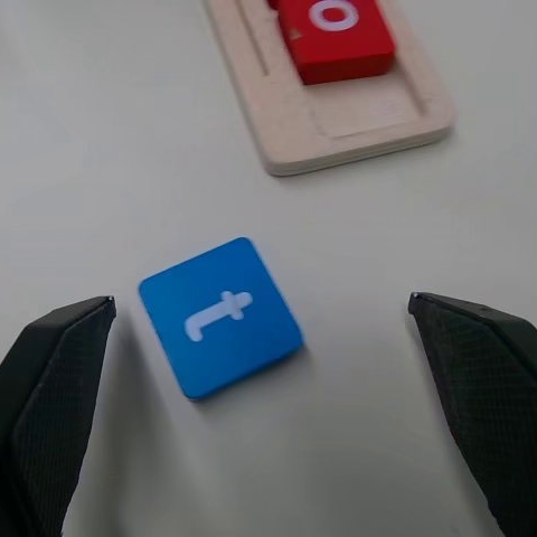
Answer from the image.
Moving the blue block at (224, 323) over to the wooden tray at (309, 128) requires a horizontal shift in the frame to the right.
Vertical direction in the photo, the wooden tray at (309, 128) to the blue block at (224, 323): down.
